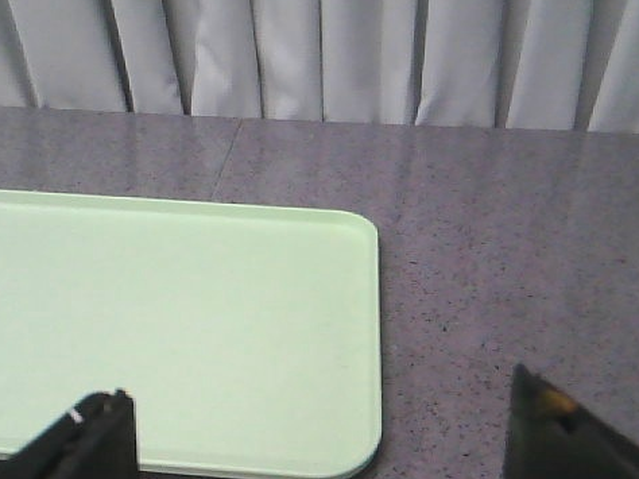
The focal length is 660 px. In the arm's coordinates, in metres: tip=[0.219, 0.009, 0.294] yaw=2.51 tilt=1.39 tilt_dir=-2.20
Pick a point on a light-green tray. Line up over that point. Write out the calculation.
Light-green tray: pixel (26, 301)
Where the gripper would land: below the picture
Offset right in the picture ≈ -0.193 m
Offset up in the picture ≈ 0.279 m
Picture right, in the arm's axes = (cos(yaw), sin(yaw)) = (cos(2.51), sin(2.51)) = (-0.807, 0.590)
Picture up, in the arm's axes = (-sin(yaw), cos(yaw)) = (-0.590, -0.807)
Move = offset right × picture right + offset up × picture up = -0.193 × (-0.807, 0.590) + 0.279 × (-0.590, -0.807) = (-0.009, -0.339) m
New position = tip + move = (0.219, 0.009) + (-0.009, -0.339) = (0.210, -0.330) m
Distance to move = √((-0.009)² + (-0.339)²) = 0.339 m
Lined up already (within 0.02 m)? 0.339 ≥ 0.02, so no
